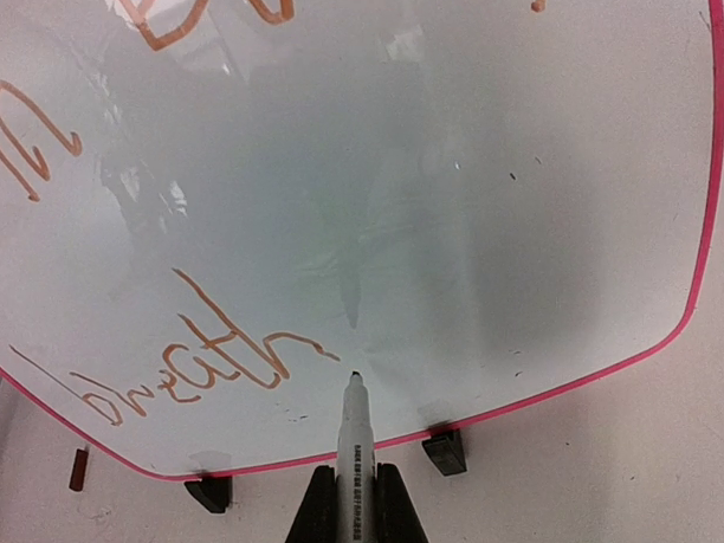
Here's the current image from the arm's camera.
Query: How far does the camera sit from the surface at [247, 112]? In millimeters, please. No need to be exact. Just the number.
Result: 93
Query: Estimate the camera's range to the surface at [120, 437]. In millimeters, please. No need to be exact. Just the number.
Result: 198
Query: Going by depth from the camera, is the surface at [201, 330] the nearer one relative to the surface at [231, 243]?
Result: no
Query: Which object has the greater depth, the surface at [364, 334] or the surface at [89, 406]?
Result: surface at [89, 406]
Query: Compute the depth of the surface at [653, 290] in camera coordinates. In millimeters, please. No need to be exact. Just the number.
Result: 142
